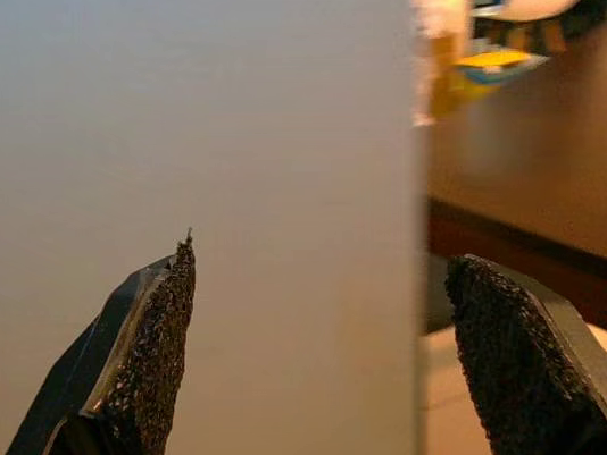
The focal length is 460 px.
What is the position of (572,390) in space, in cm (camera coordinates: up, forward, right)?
(-2.4, 7.1, 4.0)

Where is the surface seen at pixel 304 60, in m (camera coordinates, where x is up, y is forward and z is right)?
(0.108, 0.293, 0.000)

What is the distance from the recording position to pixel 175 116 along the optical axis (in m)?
0.287

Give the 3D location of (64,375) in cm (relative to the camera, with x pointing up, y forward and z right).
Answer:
(-2.3, 7.0, -3.7)

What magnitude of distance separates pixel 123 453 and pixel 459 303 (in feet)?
0.246

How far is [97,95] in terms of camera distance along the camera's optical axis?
26.4 centimetres

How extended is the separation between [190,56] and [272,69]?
52 millimetres

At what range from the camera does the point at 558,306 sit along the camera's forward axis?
84 millimetres

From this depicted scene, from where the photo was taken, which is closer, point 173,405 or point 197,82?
point 173,405

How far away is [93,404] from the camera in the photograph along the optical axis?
6.5 cm

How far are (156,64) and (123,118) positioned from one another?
3.9 centimetres

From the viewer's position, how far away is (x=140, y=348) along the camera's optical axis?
7.6 centimetres

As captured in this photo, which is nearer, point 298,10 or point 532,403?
point 532,403

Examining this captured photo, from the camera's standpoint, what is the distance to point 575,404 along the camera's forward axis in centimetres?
7.0

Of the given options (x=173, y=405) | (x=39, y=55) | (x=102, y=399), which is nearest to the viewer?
(x=102, y=399)

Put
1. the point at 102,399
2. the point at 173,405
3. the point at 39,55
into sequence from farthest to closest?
the point at 39,55
the point at 173,405
the point at 102,399

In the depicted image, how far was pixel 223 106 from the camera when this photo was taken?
29.5cm

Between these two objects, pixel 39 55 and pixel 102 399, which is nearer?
pixel 102 399

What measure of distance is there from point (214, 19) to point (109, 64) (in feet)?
0.222

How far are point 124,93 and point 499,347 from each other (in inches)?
9.97

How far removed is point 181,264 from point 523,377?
0.069m

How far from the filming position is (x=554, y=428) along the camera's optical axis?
73mm

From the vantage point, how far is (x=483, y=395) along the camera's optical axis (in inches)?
3.71
